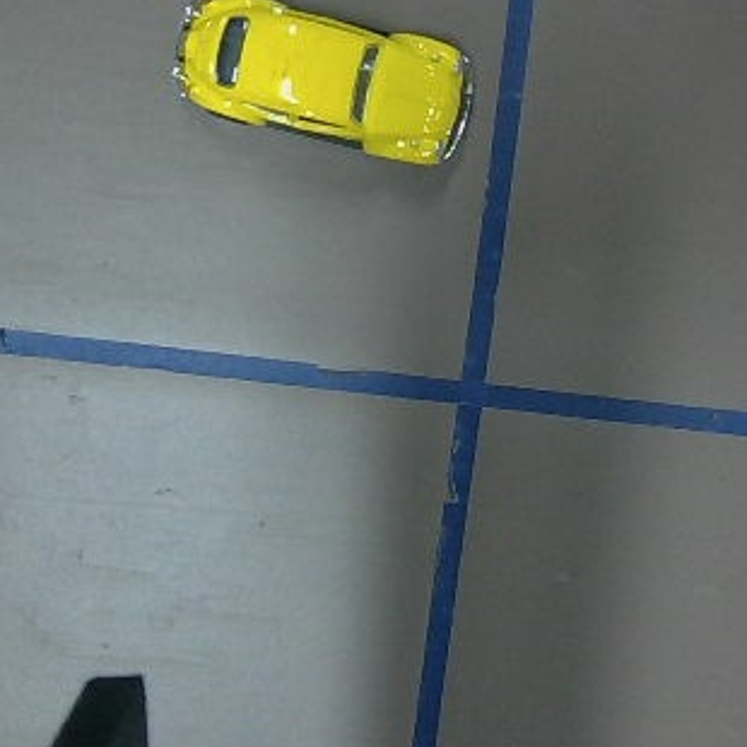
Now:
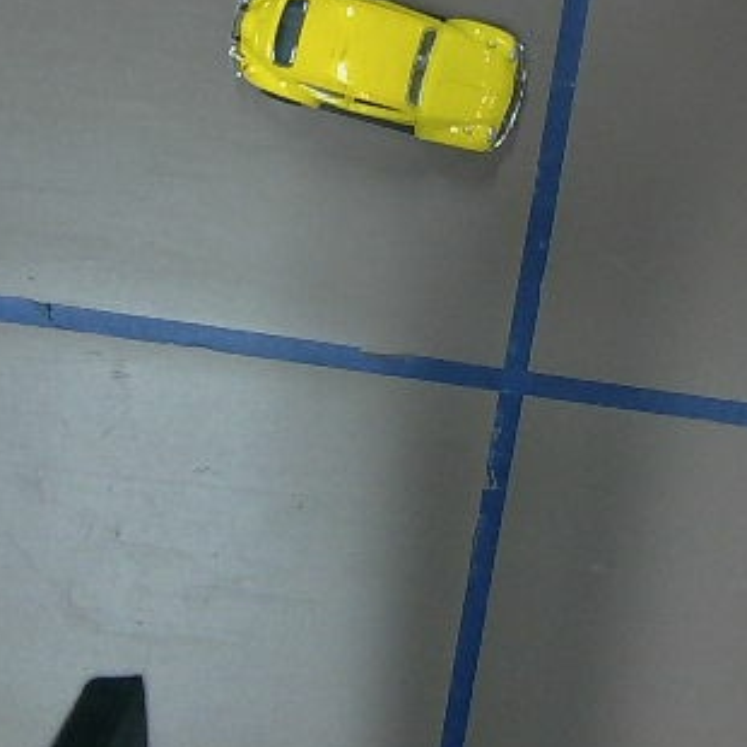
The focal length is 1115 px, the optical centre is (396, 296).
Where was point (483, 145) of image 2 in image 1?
[431, 159]
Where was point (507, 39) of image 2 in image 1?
[450, 53]
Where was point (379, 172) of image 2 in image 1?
[329, 188]
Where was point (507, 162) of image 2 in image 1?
[456, 175]
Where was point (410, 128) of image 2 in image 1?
[358, 144]
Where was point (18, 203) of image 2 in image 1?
out of view
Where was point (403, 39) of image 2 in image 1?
[346, 56]
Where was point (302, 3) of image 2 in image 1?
[242, 22]
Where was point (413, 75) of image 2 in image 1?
[357, 91]
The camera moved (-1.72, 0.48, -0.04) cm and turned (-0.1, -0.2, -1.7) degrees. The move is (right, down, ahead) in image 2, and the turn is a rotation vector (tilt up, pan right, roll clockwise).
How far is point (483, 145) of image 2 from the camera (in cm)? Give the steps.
Same point in image 1: (431, 159)
Lens distortion: small
Without the rotation = (431, 159) rotated by (0.1, 0.2, 1.7) degrees = (439, 158)
Parallax in x = 439 - 483 = -44 px
Pixels from centre = 439 - 396 = 43 px
Depth = (focal length * move right - pixels from centre * move ahead) / parallax = (1115 * (-1.72) - 43 * (-0.04)) / (-44) = (-1917.8 - (-1.72)) / (-44) = -1916.08 / (-44) = 43.5 cm
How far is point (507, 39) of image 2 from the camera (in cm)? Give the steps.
Same point in image 1: (450, 53)
Lens distortion: small
Without the rotation = (450, 53) rotated by (0.1, 0.2, 1.7) degrees = (461, 53)
Parallax in x = 461 - 507 = -46 px
Pixels from centre = 461 - 396 = 65 px
Depth = (focal length * move right - pixels from centre * move ahead) / parallax = (1115 * (-1.72) - 65 * (-0.04)) / (-46) = (-1917.8 - (-2.6)) / (-46) = -1915.2 / (-46) = 41.6 cm
